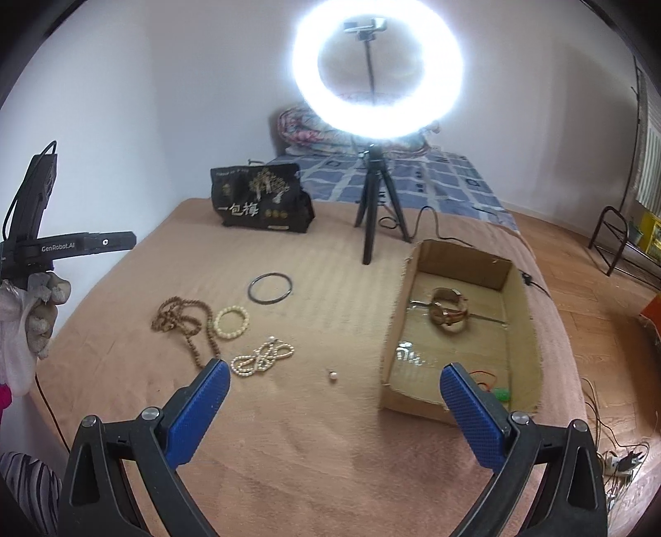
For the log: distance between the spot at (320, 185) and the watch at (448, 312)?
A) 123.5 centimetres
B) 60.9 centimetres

B) 60.9 centimetres

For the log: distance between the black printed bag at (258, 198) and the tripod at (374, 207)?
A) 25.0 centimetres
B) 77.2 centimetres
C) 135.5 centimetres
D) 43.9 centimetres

A) 25.0 centimetres

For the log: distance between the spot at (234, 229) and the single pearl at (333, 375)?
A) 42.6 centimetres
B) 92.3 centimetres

A) 42.6 centimetres

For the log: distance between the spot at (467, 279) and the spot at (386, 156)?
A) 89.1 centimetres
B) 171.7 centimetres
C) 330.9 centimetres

A) 89.1 centimetres

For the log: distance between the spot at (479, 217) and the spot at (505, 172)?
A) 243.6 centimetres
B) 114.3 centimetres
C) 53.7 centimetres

B) 114.3 centimetres

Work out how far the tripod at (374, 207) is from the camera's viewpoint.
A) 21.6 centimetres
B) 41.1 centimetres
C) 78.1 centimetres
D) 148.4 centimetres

B) 41.1 centimetres

